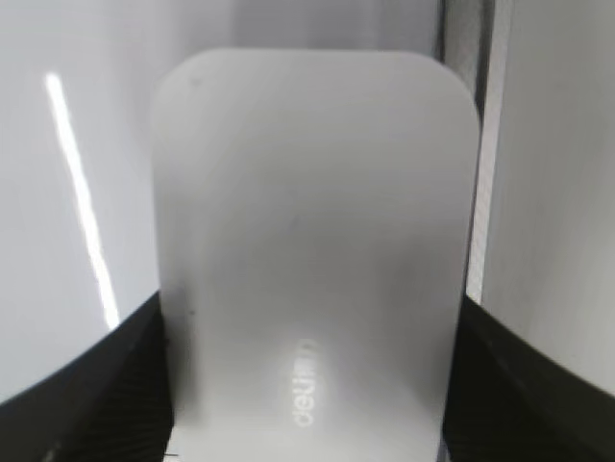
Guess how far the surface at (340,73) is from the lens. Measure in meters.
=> around 0.082 meters
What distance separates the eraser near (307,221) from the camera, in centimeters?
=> around 9.0 centimeters
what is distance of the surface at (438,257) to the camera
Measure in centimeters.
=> around 9.3 centimeters
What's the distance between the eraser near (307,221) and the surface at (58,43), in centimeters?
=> around 12.3 centimeters
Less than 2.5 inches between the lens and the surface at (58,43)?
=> no
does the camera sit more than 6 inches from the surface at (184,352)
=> no
